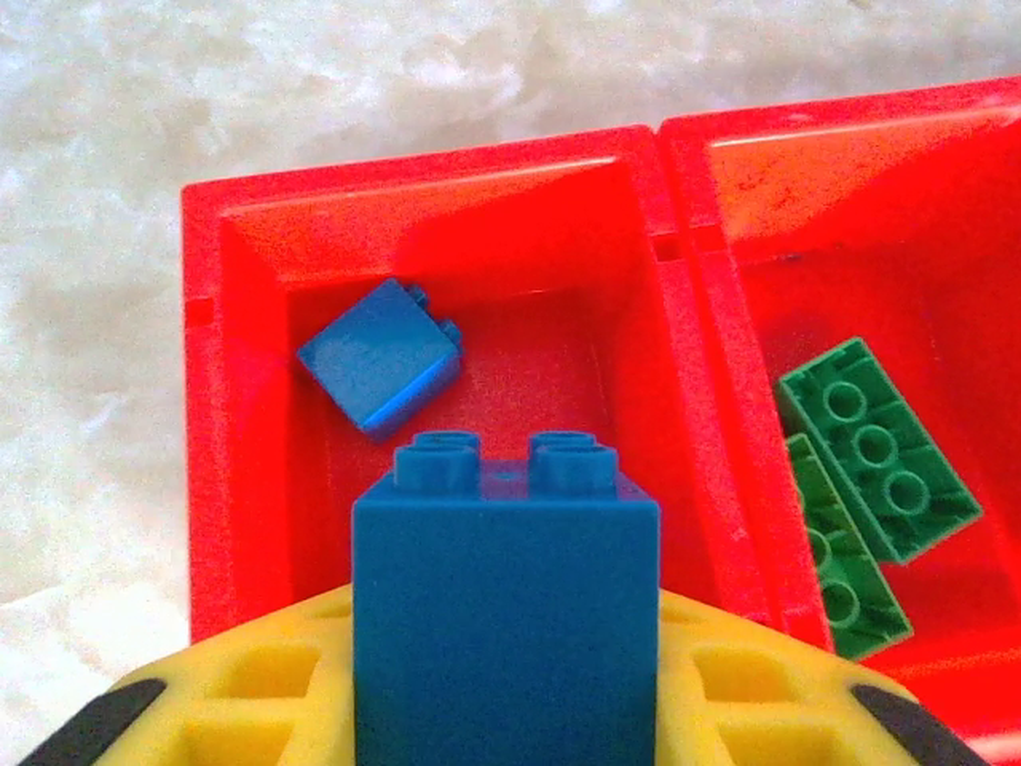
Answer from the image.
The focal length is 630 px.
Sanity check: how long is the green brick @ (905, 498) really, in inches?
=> ~2.5 in
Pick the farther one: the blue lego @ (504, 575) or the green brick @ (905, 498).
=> the green brick
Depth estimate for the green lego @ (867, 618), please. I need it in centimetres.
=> ~18.5 cm
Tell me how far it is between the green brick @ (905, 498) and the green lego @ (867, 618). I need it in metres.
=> ~0.038 m
